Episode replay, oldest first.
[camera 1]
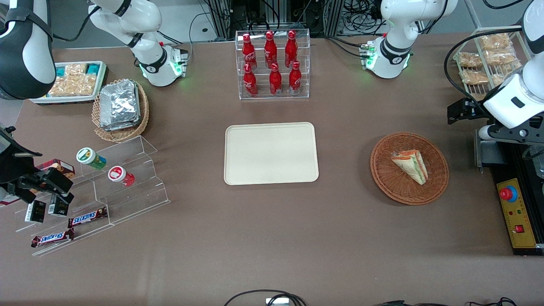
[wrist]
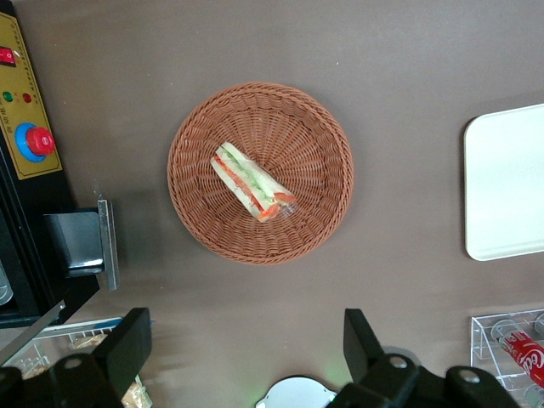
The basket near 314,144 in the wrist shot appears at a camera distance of 21.4 in.
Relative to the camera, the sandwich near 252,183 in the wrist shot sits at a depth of 18.8 in.
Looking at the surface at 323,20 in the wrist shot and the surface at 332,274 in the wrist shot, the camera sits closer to the surface at 323,20 in the wrist shot.
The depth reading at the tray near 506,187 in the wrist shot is 22.4 in.
